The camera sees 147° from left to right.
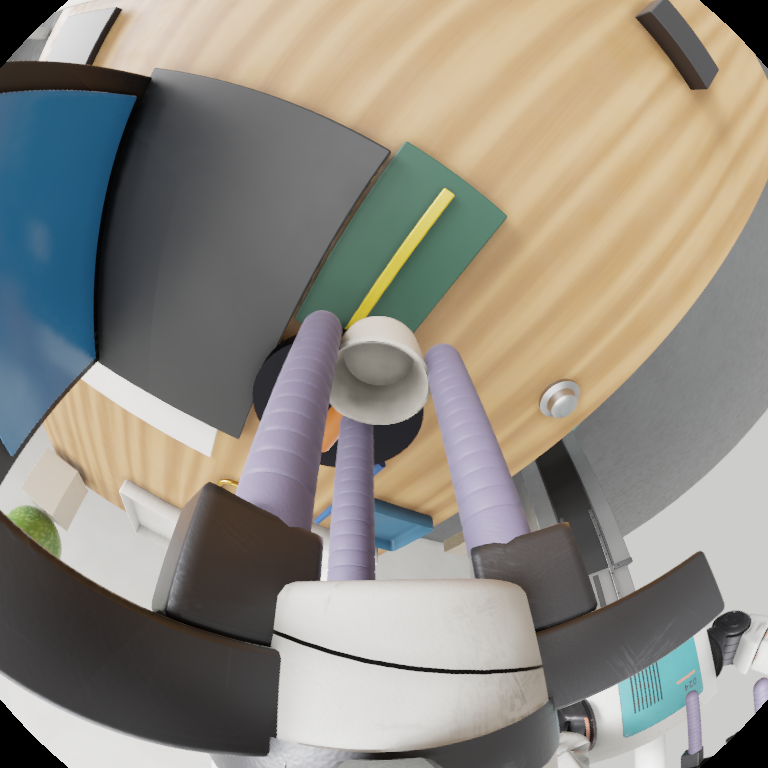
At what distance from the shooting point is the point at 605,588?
47.9 centimetres

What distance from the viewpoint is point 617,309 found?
24.8 cm

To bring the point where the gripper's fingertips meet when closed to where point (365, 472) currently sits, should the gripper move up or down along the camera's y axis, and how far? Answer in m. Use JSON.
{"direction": "down", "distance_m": 0.045}

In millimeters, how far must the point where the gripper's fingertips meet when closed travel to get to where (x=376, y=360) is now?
5

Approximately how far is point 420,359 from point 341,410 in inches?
1.79

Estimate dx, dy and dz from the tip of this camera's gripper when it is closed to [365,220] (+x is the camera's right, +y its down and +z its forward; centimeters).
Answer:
(-1.0, -11.7, 6.6)

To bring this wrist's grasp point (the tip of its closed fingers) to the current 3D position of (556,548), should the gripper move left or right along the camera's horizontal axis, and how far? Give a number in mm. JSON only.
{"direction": "right", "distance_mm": 43}

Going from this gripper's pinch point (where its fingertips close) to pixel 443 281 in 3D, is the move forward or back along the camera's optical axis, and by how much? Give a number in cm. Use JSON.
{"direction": "forward", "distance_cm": 9.6}

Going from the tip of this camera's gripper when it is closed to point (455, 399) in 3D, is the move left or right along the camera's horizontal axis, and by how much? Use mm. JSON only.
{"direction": "right", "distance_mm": 29}

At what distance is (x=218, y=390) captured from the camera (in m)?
0.30

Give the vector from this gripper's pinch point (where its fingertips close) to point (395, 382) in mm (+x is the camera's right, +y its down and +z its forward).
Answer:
(11, 8, 12)

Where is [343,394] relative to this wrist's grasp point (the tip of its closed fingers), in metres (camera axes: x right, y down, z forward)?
(-0.015, 0.014, 0.001)

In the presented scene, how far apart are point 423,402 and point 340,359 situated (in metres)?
0.04

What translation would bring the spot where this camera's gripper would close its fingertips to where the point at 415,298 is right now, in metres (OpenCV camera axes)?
(0.031, -0.064, 0.106)

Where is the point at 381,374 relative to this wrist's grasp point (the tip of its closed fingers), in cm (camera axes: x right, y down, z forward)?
(0.3, 0.4, 0.9)

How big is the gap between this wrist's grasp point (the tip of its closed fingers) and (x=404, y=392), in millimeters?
20

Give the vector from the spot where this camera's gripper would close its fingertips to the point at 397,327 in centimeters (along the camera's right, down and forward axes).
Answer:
(1.1, -1.6, -1.2)

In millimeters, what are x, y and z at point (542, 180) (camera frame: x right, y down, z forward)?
(132, -169, 184)

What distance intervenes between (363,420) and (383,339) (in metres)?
0.04

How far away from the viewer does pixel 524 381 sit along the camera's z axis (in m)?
0.31
